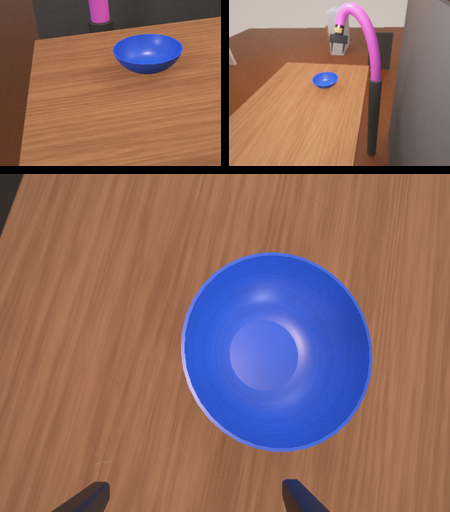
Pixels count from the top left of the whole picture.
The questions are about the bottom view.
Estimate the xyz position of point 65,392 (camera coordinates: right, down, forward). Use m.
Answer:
(-0.149, 0.047, 0.326)

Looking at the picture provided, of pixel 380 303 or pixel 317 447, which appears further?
pixel 380 303

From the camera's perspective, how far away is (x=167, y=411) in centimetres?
34.2

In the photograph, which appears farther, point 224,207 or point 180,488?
point 224,207

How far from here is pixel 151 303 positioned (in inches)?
13.98

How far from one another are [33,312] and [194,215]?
0.19 m

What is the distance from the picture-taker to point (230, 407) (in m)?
0.33

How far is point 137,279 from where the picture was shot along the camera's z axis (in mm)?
356

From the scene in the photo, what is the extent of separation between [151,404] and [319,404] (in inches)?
6.53

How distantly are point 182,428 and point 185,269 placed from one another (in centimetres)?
16.4

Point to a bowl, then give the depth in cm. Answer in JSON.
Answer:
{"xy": [276, 352], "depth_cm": 36.9}

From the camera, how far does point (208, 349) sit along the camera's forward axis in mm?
344

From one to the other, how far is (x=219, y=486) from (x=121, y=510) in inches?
3.68

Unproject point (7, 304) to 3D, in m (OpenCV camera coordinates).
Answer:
(-0.205, -0.036, 0.328)

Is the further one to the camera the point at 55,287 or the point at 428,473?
the point at 428,473

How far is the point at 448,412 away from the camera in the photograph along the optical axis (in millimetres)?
402

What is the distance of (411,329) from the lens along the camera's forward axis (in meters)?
0.41

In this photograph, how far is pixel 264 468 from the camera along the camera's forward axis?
352 millimetres
